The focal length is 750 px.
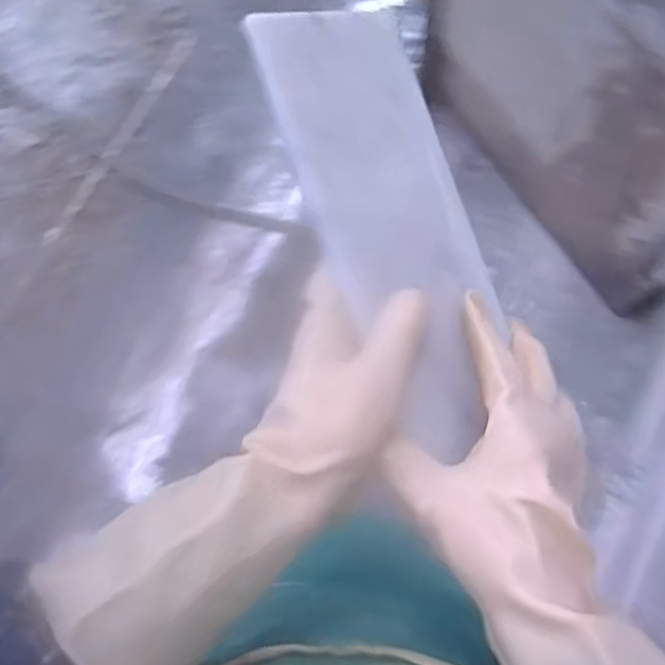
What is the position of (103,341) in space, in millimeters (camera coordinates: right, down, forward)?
(-429, 16, 1431)

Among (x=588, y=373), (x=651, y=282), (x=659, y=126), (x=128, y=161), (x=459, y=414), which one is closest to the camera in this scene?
(x=459, y=414)

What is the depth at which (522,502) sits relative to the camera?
1.159ft

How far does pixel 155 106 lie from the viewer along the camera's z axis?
4.661 feet

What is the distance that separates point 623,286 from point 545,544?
937 mm

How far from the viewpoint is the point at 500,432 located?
1.219 ft

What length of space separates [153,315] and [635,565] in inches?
36.73

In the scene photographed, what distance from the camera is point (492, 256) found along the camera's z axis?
4.456 feet

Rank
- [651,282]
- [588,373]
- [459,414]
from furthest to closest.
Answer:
[588,373]
[651,282]
[459,414]

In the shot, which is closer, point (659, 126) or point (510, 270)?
point (659, 126)

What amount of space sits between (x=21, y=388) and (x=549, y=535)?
1242mm

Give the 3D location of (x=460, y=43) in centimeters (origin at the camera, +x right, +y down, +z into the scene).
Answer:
(20.0, -45.2, 114.2)

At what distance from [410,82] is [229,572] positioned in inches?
11.29

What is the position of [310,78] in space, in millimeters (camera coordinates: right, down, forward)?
(-12, -141, 410)

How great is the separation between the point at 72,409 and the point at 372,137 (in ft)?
3.759

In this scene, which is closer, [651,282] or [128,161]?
[651,282]

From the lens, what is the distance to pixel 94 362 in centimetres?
142.8

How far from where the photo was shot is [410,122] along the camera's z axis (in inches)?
17.11

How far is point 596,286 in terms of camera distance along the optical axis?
4.065 feet

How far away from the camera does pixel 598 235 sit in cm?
114.8

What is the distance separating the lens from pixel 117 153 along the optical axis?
1.399 metres

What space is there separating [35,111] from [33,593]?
128.6cm

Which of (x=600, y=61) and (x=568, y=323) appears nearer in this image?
(x=600, y=61)
